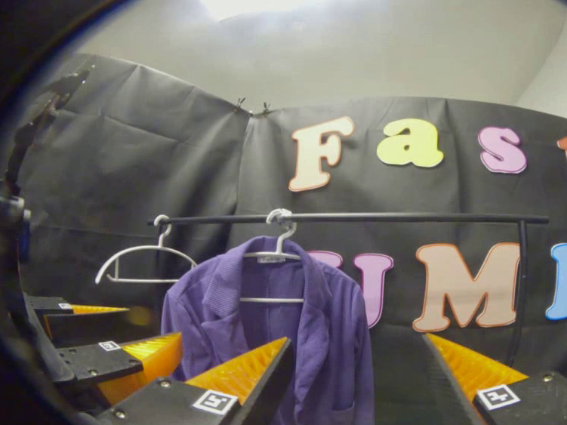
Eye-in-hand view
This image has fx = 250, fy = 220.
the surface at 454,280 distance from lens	53.0cm.
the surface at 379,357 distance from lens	57.7cm.
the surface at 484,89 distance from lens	75.7cm.
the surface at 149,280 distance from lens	54.0cm.
